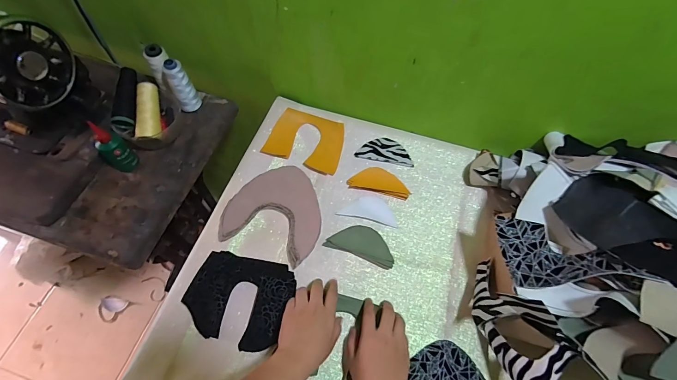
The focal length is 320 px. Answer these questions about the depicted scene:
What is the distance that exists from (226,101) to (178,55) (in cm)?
14.2

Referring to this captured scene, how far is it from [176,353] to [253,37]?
547 mm

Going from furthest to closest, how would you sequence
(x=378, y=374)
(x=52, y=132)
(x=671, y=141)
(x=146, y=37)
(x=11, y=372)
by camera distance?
(x=11, y=372) > (x=146, y=37) > (x=52, y=132) > (x=671, y=141) > (x=378, y=374)

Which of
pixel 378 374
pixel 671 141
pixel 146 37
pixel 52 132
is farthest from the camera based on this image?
pixel 146 37

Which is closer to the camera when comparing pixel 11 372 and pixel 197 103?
pixel 197 103

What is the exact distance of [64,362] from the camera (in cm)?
107.6

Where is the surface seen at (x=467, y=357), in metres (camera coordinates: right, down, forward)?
(0.190, 0.247, 0.475)

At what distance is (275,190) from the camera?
59.3 centimetres

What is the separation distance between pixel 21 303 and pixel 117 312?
0.349m

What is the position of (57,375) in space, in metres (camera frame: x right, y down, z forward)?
(-0.925, 0.610, 1.060)

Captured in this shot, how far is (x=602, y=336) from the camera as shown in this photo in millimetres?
367

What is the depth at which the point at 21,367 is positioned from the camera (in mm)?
1061

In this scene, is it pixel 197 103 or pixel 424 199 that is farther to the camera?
pixel 197 103

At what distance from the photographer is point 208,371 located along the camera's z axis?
466 millimetres

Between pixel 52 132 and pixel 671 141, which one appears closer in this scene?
pixel 671 141

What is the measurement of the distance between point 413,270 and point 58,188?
63.9 centimetres

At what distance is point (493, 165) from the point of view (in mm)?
592

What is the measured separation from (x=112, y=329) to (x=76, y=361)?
13.4 centimetres

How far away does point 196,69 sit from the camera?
72.4cm

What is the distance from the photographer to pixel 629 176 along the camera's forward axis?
402 millimetres

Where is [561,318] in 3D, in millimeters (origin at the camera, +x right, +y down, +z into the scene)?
(274, 159, 395)

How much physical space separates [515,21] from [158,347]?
0.672 meters

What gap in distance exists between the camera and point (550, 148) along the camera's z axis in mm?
542
